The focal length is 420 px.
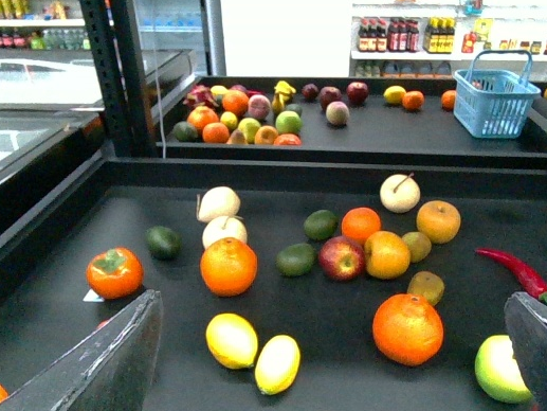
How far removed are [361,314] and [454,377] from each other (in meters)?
0.173

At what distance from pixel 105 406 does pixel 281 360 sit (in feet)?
1.729

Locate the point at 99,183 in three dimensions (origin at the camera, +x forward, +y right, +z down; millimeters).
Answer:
(1096, -440, -55)

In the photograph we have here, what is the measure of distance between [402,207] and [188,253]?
1.638ft

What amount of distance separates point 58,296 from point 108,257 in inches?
5.22

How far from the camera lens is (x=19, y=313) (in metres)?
0.736

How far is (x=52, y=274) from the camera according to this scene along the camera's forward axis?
2.694 ft

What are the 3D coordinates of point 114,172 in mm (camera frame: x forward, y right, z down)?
(1145, -421, -89)

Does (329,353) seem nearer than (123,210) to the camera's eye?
Yes

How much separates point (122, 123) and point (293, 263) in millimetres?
633

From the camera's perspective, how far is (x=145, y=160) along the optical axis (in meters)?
1.141

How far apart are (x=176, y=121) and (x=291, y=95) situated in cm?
52.4

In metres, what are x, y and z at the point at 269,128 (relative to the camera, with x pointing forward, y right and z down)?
(1.425, -0.013, -0.258)

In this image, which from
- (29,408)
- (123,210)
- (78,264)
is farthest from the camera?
(123,210)

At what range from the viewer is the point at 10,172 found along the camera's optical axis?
0.938 metres

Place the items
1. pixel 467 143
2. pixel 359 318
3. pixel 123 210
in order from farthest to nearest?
pixel 467 143 → pixel 123 210 → pixel 359 318

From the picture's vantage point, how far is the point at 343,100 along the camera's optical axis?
1889 mm

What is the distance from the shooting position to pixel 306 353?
636 millimetres

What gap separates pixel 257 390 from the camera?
1.921ft

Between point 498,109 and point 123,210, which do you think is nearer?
point 123,210

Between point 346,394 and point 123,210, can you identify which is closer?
point 346,394

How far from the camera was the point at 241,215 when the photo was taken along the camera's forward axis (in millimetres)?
994

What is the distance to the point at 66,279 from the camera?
810 mm
